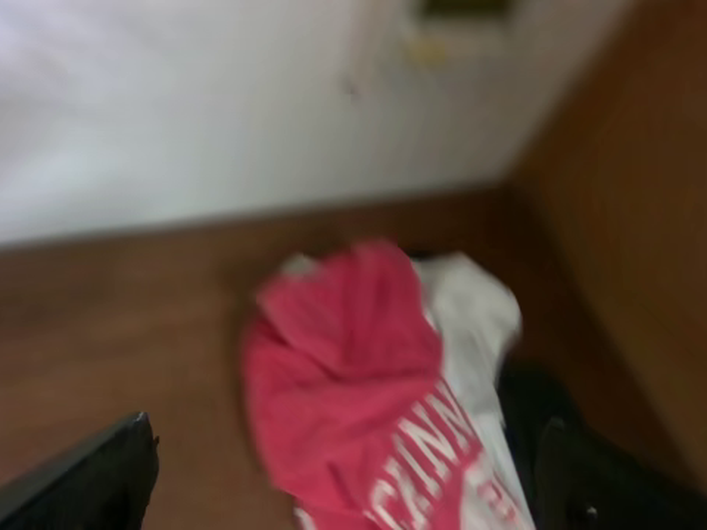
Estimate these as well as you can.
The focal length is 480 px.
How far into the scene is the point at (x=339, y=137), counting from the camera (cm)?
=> 40.7 centimeters.
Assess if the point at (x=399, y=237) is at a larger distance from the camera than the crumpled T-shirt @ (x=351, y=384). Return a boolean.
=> True
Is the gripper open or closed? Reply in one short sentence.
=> The gripper is open.
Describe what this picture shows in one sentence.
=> A blurry view past two dark gripper fingers shows a crumpled pinkish-red cloth with white lettering, along with white and dark cloth, on a brown surface beside a white wall.
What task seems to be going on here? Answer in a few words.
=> Probably picking up clothes
